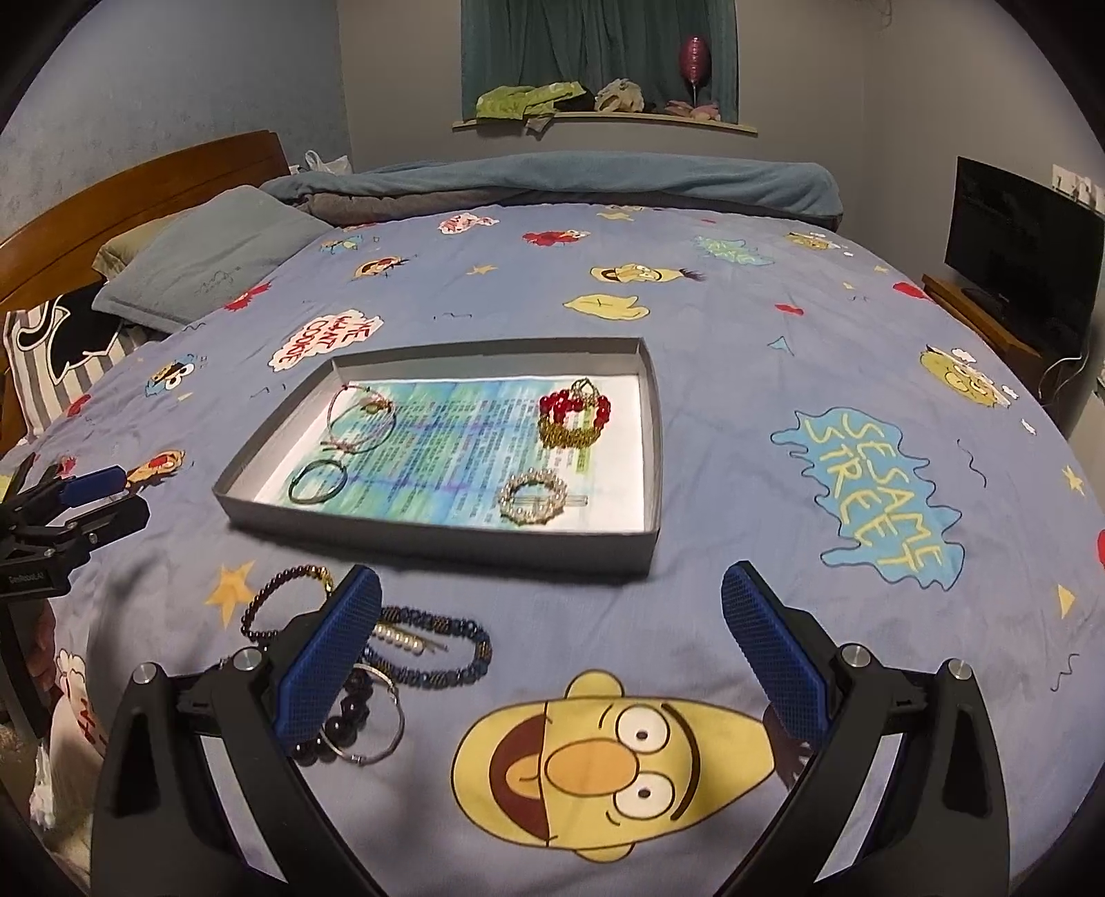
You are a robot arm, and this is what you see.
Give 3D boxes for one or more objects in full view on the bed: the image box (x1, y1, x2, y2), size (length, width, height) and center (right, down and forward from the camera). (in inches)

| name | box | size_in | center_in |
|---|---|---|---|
| gray shallow box | [213, 337, 662, 575] | [12.5, 8.0, 1.2] | [-3.3, -0.5, 11.3] |

